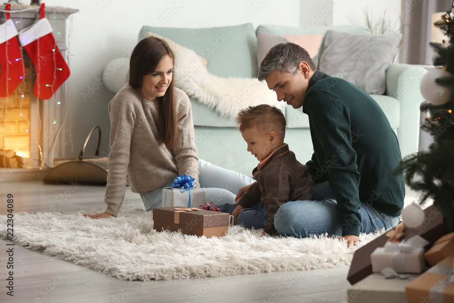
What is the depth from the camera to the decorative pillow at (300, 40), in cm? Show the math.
Edges: (257, 43), (321, 43)
Actual span parallel to the image plane: about 29.7 cm
Span in the image = 321 - 257 = 64 px
Focal length: about 1210 px
Depth = focal length * actual span / span in the image = 1210 * 29.7 / 64 = 561.5 cm
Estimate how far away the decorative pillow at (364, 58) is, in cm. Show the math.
Edges: (318, 61), (392, 61)
Actual span parallel to the image plane: about 33.7 cm
Span in the image = 392 - 318 = 74 px
Depth = focal length * actual span / span in the image = 1210 * 33.7 / 74 = 551.0 cm
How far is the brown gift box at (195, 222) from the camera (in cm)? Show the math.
Edges: (152, 216), (228, 226)
Actual span parallel to the image plane: about 24.6 cm
Span in the image = sqrt((228 - 152)^2 + (226 - 216)^2) = 77 px
Depth = focal length * actual span / span in the image = 1210 * 24.6 / 77 = 386.6 cm
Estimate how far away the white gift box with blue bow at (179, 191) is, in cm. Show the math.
Edges: (162, 191), (204, 191)
Actual span parallel to the image plane: about 14.7 cm
Span in the image = 204 - 162 = 42 px
Depth = focal length * actual span / span in the image = 1210 * 14.7 / 42 = 423.5 cm
